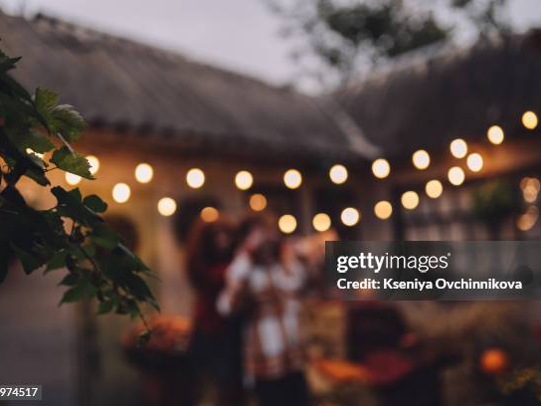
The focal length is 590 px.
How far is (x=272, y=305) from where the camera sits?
3.98 metres

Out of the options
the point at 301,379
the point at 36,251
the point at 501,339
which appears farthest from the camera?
the point at 501,339

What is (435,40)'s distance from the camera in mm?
19063

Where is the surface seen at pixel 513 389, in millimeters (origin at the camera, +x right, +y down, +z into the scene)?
(1329, 1019, 3236)

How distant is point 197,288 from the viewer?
4695 millimetres

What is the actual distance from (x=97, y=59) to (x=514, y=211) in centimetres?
534

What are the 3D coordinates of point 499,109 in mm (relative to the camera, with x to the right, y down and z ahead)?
(2807, -1139, 7250)

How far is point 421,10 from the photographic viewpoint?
19016 mm

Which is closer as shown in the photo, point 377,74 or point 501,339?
point 501,339

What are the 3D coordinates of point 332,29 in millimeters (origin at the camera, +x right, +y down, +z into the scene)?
(2078, -5803, 19797)

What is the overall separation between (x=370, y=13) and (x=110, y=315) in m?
15.9

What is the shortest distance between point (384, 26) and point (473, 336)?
15.0 meters

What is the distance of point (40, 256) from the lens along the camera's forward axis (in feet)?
4.09

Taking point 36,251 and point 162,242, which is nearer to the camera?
point 36,251

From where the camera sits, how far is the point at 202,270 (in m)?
4.61

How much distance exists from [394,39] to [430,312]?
46.6 feet

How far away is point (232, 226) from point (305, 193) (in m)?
3.84

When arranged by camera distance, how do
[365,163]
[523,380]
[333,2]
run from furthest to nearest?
[333,2], [365,163], [523,380]

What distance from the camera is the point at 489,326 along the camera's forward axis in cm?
628

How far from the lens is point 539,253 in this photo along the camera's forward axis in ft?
6.28

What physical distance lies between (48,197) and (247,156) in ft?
8.63

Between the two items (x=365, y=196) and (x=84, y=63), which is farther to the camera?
(x=365, y=196)

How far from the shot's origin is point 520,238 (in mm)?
7320
